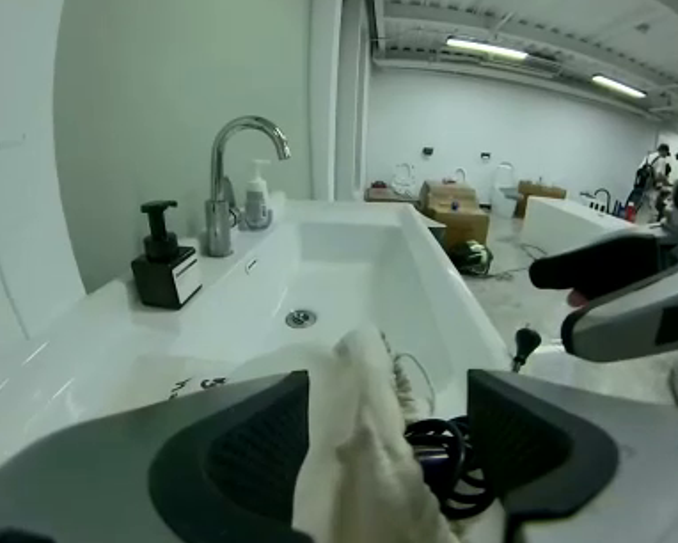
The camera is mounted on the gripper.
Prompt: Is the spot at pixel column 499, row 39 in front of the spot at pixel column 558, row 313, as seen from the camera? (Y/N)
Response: N

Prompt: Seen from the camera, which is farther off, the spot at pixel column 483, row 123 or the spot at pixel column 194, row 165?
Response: the spot at pixel column 483, row 123

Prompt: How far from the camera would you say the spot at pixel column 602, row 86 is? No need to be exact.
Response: 2.7 m

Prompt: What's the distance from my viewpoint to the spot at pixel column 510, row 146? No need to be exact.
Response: 3.8 m

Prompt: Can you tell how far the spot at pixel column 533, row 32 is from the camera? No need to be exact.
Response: 2.1 m

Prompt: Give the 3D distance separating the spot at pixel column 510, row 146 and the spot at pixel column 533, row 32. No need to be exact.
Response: 2.0 m

